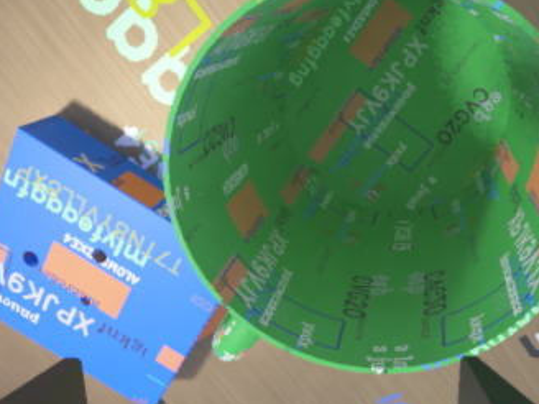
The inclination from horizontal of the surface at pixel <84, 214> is 0 degrees.
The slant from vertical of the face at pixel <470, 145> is 90 degrees.
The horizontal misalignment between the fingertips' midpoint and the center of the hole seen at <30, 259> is 5 in.
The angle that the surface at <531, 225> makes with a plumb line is 1 degree.
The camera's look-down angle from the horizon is 64 degrees.
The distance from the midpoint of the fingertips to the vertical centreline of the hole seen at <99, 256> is 4 in.
